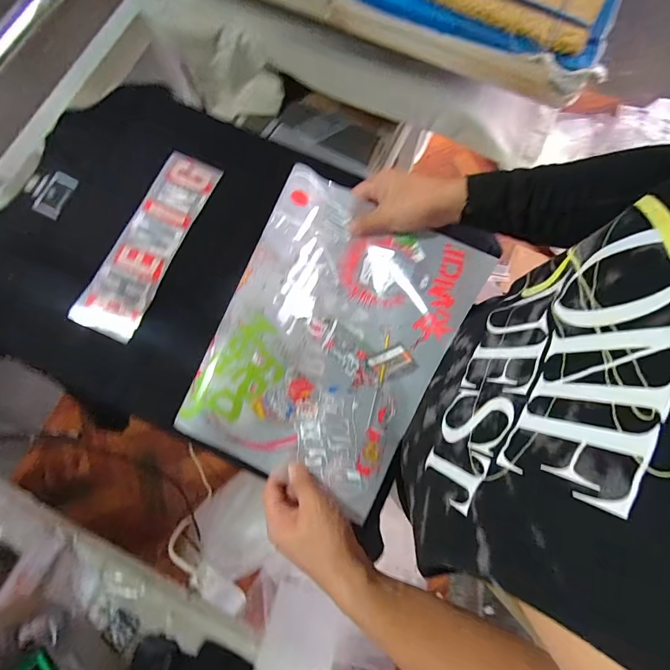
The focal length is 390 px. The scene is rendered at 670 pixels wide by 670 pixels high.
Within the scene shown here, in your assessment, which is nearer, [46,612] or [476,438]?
[476,438]

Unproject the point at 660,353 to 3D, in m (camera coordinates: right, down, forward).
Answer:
(0.150, 0.008, 0.179)

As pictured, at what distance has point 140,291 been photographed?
484mm

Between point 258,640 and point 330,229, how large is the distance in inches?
22.08

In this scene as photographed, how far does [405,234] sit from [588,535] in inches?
14.17

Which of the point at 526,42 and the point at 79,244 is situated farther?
the point at 79,244

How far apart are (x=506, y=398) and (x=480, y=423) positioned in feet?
0.09

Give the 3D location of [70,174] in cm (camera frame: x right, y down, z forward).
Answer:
(-37.1, -22.5, 54.5)

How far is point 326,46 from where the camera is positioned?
1.905 feet

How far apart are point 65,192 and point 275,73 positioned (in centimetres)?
36.4

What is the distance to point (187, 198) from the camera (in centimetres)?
51.3

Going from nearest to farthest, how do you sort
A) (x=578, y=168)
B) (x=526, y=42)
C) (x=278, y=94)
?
(x=578, y=168), (x=526, y=42), (x=278, y=94)

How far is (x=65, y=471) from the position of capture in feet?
4.33

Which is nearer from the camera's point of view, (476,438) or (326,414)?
(476,438)

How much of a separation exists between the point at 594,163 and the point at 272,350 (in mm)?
375

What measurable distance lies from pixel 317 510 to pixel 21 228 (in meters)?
0.53

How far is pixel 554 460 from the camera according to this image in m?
0.20

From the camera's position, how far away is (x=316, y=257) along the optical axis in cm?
47.6

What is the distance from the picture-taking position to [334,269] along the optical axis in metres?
0.48

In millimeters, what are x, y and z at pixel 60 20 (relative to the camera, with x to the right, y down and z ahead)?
(-529, -607, 747)

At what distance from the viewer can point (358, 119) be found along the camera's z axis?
65.4 centimetres

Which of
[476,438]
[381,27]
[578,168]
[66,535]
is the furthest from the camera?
[66,535]

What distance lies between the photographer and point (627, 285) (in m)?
0.20
